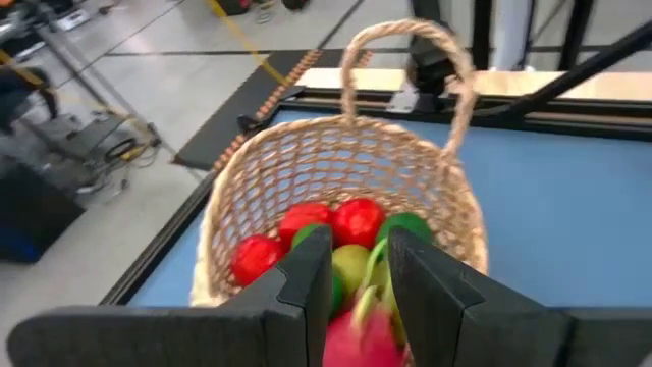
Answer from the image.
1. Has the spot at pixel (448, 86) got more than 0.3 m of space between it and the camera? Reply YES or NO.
YES
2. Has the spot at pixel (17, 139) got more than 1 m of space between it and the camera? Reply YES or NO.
YES
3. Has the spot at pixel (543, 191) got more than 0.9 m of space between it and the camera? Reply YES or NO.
NO
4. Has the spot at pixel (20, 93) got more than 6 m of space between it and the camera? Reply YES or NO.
NO
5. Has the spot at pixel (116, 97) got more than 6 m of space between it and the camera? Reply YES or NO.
NO
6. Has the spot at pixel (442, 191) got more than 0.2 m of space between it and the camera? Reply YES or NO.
YES
